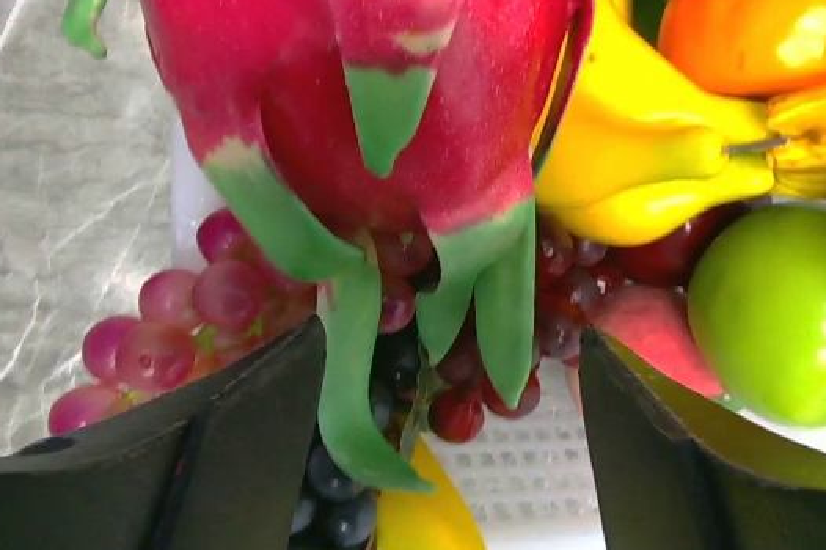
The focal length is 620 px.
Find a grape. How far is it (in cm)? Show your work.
Position in the image: (212, 300)
Opposite edges: (193, 288), (264, 303)
Span in pixels = sqrt((264 - 193)^2 + (303 - 288)^2) = 73 px
Actual span ≈ 1.8 cm
Distance = focal length * actual span / span in pixels = 620 * 1.8 / 73 = 15.3 cm
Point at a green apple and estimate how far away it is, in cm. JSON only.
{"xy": [800, 308], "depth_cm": 19.6}
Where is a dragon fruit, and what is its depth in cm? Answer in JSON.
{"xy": [368, 24], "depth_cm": 9.3}
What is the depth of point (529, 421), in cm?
29.4
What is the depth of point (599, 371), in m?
0.127
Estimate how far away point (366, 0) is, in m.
0.092
